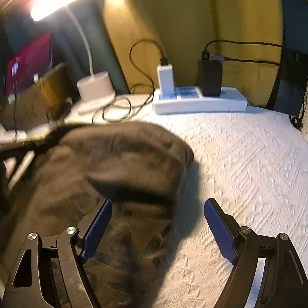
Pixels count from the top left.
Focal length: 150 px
| the white power strip at x=199, y=102 distance to camera (inches) | 9.7 |
| deeper of point x=36, y=182 and point x=243, y=186 | point x=36, y=182 |
| point x=78, y=169 z-depth (inches) | 6.5 |
